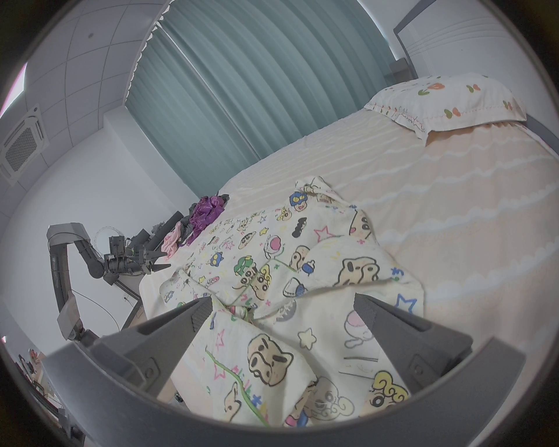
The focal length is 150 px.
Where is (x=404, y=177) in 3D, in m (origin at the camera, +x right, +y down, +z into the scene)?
(0.206, -0.077, 0.198)

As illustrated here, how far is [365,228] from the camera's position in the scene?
0.169 m

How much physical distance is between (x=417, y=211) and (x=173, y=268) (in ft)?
2.548

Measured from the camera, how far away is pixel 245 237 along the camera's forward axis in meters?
0.369

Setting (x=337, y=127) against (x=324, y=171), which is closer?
(x=324, y=171)

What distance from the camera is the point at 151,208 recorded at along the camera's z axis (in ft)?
6.861

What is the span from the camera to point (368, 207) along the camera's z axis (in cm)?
20.6

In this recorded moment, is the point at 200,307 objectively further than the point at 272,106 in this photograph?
No

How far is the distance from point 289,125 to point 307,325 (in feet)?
5.188

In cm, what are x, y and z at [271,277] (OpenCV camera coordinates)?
(-1.0, 6.9, 19.1)

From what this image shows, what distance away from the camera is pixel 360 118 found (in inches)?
24.18

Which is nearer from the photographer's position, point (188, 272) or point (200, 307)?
point (200, 307)

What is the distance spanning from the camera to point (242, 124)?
1.425m

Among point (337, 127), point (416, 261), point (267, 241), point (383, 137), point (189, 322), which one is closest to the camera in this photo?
point (189, 322)

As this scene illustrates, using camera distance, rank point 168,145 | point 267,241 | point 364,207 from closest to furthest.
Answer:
point 364,207
point 267,241
point 168,145

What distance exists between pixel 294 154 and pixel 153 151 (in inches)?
109.91

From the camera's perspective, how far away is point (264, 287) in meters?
0.197

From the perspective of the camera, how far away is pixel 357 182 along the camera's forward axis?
0.265 metres

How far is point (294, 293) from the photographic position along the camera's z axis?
0.515 feet

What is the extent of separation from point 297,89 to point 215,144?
1.154 meters

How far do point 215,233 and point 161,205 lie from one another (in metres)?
2.515

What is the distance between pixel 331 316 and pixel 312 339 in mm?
29

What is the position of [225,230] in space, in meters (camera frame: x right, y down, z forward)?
(-0.175, 0.022, 0.477)
